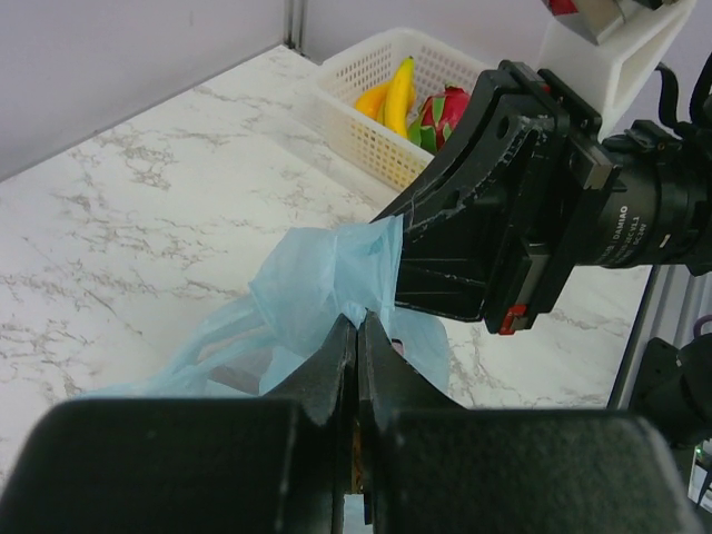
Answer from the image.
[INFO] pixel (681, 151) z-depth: 17.6 centimeters
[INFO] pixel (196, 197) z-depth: 54.1 centimeters
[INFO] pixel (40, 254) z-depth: 46.0 centimeters
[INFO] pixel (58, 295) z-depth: 43.8 centimeters
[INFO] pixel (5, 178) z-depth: 50.9 centimeters
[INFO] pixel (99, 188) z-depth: 52.2 centimeters
